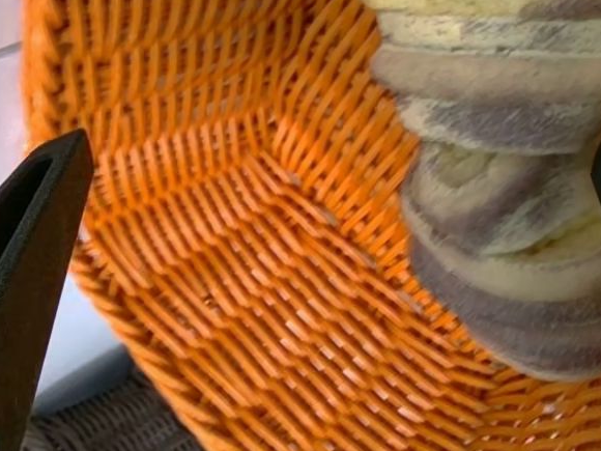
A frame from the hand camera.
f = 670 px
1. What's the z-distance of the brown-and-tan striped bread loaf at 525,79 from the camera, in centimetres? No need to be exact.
12 cm.
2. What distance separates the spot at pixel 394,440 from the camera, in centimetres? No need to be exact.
22 cm.
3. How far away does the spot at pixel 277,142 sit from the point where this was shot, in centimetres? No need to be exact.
25 cm.
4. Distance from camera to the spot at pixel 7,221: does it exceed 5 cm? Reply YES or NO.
YES.
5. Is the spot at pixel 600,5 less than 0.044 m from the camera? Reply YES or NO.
NO.
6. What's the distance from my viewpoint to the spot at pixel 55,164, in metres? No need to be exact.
0.10 m.
